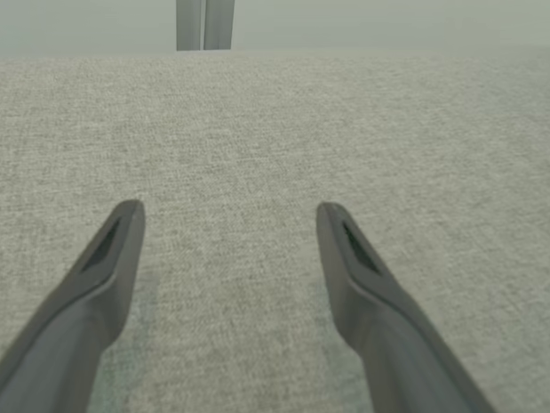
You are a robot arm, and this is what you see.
Are the camera and the spot at pixel column 195, row 75 separated by more than 0.5m?
Answer: No.
What's the camera depth reading for the spot at pixel column 299, row 29? No need to be exact.
Answer: 0.60m.
Seen from the camera, which is farther off, the spot at pixel column 55, row 179 or the spot at pixel column 136, row 17?
Answer: The spot at pixel column 136, row 17.
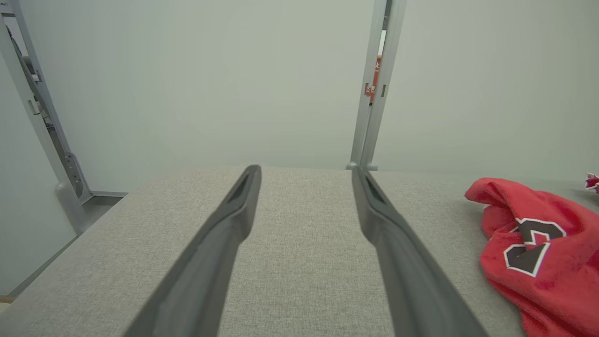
Are the camera and the spot at pixel column 196, row 174 separated by more than 1m?
Answer: No.
What's the camera depth reading for the spot at pixel column 431, row 186? No need to be exact.
Answer: 0.41m.
Seen from the camera, which is farther off, the spot at pixel column 316, row 58 or the spot at pixel column 472, row 192?
Answer: The spot at pixel column 316, row 58.
